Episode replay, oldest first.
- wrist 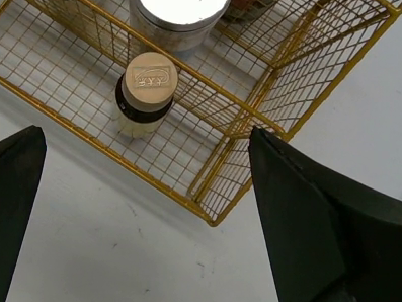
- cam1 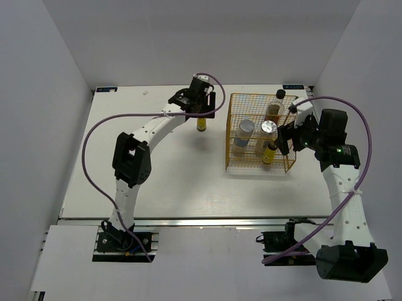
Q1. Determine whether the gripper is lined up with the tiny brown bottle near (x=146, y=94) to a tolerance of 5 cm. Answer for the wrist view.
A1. Yes

